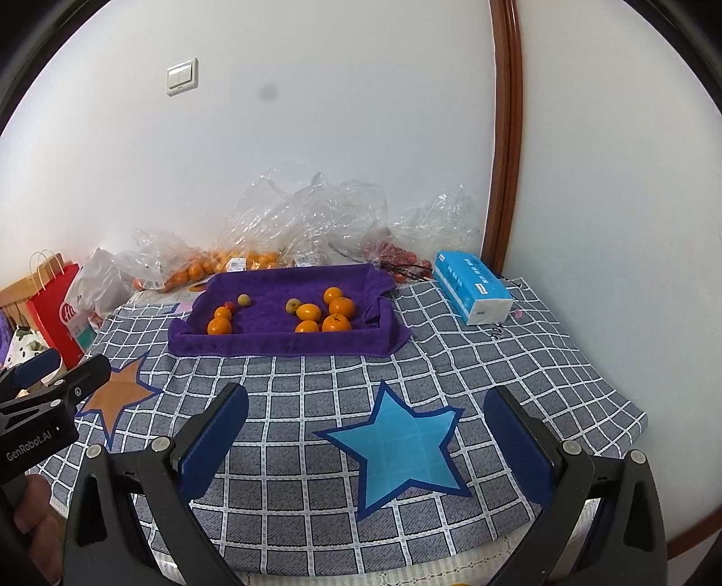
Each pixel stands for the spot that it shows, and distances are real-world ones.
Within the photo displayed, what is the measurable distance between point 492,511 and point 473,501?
0.025 metres

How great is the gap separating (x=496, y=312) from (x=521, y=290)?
0.177 meters

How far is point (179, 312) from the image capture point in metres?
0.465

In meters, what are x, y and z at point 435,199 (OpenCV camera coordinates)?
(0.156, -0.244, 0.581)

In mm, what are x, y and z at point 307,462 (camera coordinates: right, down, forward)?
(-60, 160, 250)

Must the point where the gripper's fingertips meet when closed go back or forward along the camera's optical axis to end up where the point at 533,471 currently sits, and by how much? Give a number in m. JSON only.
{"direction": "back", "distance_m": 0.065}

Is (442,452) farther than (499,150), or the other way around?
(499,150)

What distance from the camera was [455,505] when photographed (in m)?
0.210

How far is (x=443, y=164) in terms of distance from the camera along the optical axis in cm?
60.1

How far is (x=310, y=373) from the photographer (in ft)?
1.192

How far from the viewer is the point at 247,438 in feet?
0.871

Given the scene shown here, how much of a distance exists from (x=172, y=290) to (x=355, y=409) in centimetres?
51.8

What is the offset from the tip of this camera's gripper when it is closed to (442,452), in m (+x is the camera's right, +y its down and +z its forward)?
(0.080, 0.119, 0.130)

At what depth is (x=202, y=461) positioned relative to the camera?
0.219 feet

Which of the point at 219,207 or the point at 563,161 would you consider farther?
the point at 219,207

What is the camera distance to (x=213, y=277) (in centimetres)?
50.8

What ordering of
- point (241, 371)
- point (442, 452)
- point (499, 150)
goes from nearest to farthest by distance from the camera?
point (442, 452) → point (241, 371) → point (499, 150)

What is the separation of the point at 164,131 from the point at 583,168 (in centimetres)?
92.8

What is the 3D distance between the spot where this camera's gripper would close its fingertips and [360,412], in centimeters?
20.2

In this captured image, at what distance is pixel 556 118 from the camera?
37.8 cm

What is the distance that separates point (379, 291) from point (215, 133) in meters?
0.531

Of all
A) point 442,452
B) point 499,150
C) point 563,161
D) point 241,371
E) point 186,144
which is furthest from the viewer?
point 499,150

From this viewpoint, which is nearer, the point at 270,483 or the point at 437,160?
the point at 270,483

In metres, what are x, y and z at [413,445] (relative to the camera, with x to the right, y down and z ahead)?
(0.050, 0.148, 0.269)

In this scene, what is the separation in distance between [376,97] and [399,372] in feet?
1.888

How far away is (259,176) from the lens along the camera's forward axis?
1.851ft

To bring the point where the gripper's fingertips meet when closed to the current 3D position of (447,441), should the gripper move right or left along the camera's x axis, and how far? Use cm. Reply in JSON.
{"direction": "right", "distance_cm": 8.7}
